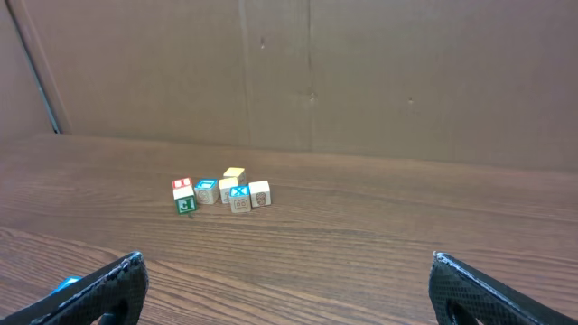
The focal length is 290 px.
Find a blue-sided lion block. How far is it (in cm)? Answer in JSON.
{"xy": [208, 193], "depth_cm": 47.3}
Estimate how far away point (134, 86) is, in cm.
76.4
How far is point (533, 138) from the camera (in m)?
0.514
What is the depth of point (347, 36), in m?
0.546
